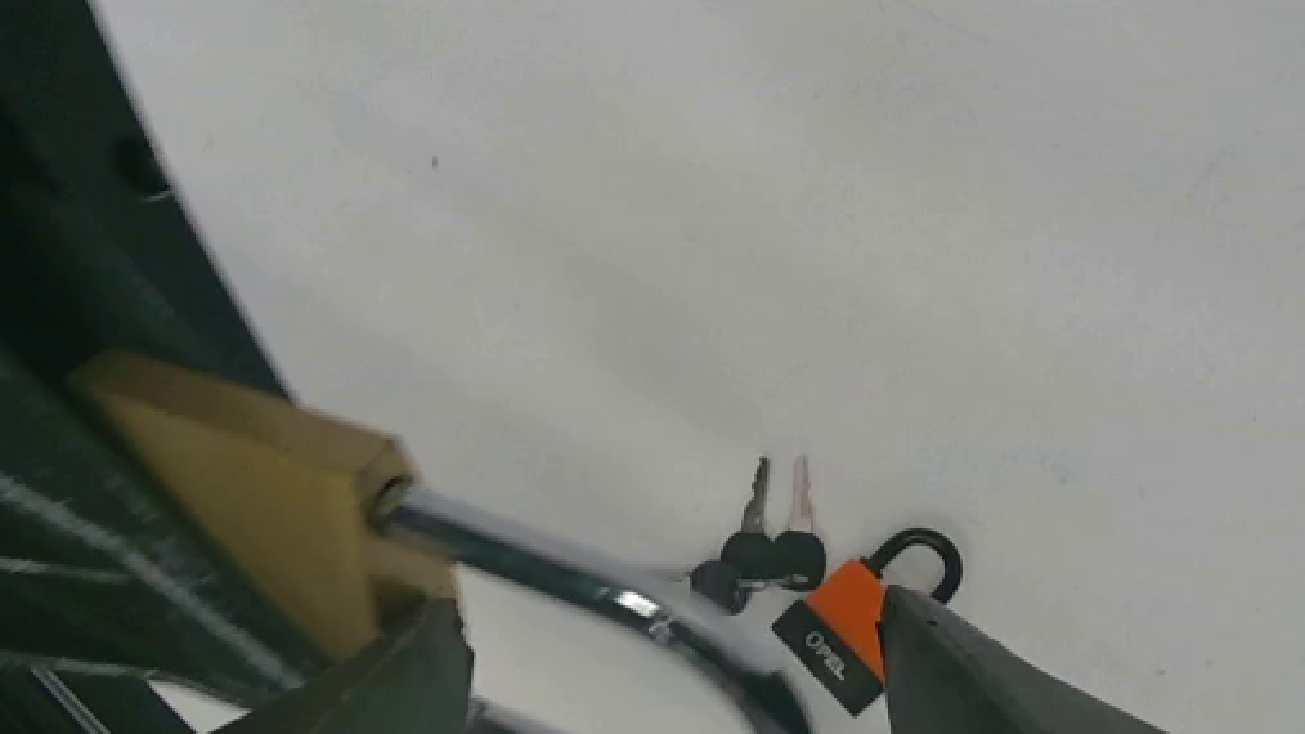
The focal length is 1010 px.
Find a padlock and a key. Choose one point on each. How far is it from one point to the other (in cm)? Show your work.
Padlock: pixel (830, 629), depth ≈ 36.7 cm
Key: pixel (801, 557), depth ≈ 39.1 cm
Offset across the image ≈ 2.6 cm
Depth offset = 39.1 − 36.7 = 2.4 cm
Straight-line distance = √(offset across the image² + depth offset²) = √(2.6² + 2.4²) = 3.5 cm
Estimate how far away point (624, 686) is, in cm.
40.3
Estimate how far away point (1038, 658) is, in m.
0.370
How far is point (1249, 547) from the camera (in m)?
0.361
